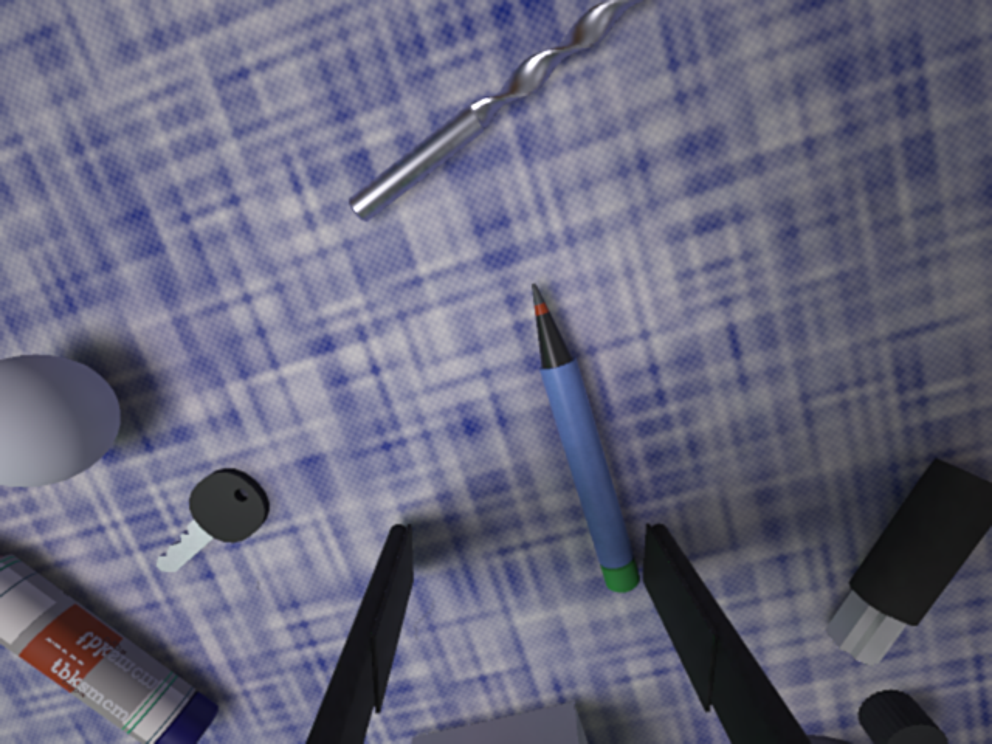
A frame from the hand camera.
In its own camera frame, must the tool tip rise or drop to point straight at the drill bit at (482,112)?

up

Q: fingertip offset to the cap at (898,719) in gripper frame, in mm?

right by 102, then down by 45, then back by 11

Give me the in-plane correction for aiming the gripper at the key at (219,515). Answer in mm.

left by 87, then up by 10

Vertically, in the gripper's view, how far is the marker at (96,661) from the jaws' center line, in mm?

down by 31

State the distance between the gripper fingertips and the ball at (53,419). Answer in mm. Digits only.

119

